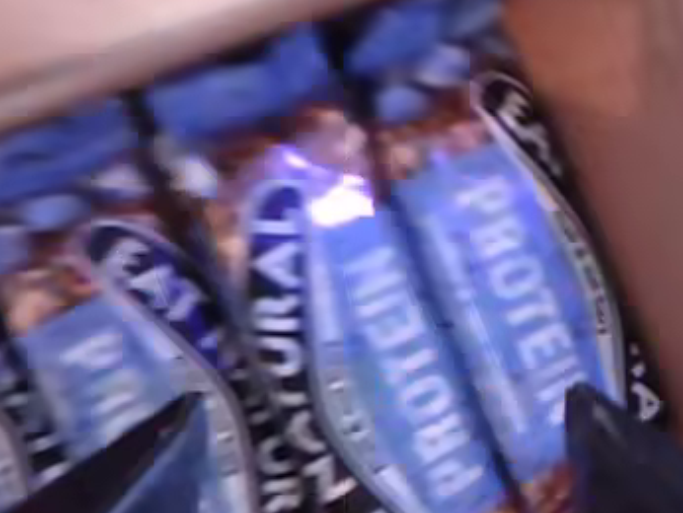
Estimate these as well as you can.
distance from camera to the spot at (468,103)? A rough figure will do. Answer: 18 centimetres.
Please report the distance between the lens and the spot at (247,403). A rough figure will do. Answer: 19 centimetres.
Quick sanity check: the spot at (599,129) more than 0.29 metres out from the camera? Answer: No.
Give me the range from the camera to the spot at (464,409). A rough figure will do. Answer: 18 centimetres.
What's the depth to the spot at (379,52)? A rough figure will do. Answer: 18 centimetres.
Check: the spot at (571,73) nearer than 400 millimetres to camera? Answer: Yes.
